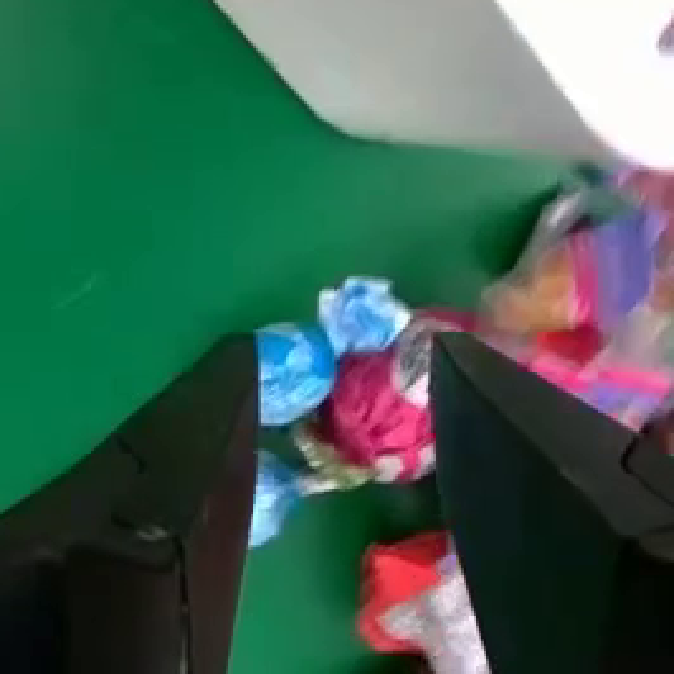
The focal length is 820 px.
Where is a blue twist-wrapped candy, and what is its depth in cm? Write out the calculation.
Location: (292, 345)
Endpoints: (295, 325), (295, 419)
Size in the image = 419 − 325 = 94 px
True size ≈ 1.9 cm
Depth = focal length × true size ÷ size in the image = 820 × 1.9 ÷ 94 = 16.6 cm
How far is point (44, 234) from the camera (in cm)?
16.2
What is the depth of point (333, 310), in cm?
17.3
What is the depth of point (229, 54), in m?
0.175
